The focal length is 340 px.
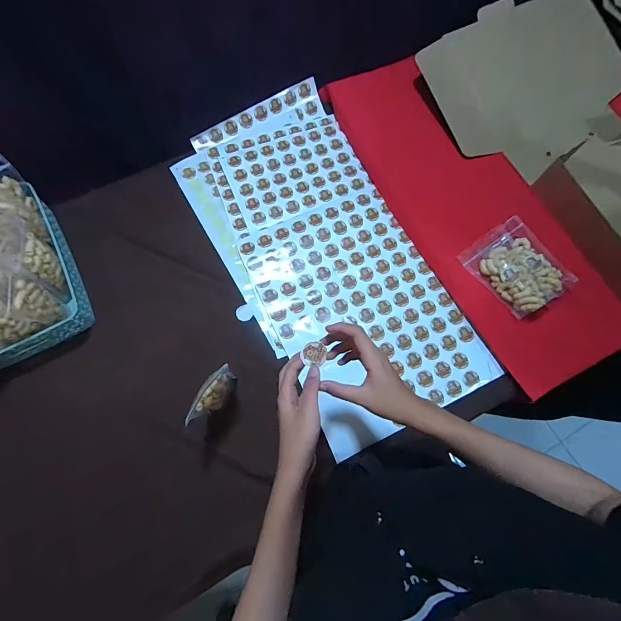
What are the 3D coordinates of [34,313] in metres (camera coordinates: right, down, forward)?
(-0.450, 0.005, 0.552)

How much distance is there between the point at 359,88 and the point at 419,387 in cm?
68.2

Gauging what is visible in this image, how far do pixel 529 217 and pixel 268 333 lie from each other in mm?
636

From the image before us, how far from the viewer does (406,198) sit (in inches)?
34.34

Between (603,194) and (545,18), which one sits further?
(603,194)

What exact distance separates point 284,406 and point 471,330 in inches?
17.51

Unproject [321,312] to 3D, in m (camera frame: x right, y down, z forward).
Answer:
(0.022, 0.004, 0.664)

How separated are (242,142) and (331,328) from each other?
0.58 meters

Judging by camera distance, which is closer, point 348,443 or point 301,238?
point 348,443

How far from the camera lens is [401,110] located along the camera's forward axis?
0.79 metres

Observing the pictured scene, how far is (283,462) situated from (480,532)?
20.7 centimetres

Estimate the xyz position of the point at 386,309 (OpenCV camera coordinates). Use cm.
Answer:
(15.1, -0.3, 67.2)

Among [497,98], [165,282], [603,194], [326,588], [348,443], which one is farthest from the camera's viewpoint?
[603,194]

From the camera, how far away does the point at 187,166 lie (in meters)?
0.76

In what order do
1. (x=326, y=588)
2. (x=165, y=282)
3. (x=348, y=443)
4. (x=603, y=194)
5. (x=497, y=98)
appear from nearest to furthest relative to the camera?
(x=326, y=588)
(x=348, y=443)
(x=165, y=282)
(x=497, y=98)
(x=603, y=194)

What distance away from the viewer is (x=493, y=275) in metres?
0.65

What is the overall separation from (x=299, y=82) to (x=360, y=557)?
0.88 m

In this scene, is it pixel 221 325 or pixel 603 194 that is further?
pixel 603 194

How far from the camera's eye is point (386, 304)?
0.67 m

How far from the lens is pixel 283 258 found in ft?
2.27

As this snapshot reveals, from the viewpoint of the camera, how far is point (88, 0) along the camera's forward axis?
51.0 cm

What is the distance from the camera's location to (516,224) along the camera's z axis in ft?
2.14

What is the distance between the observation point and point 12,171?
596mm
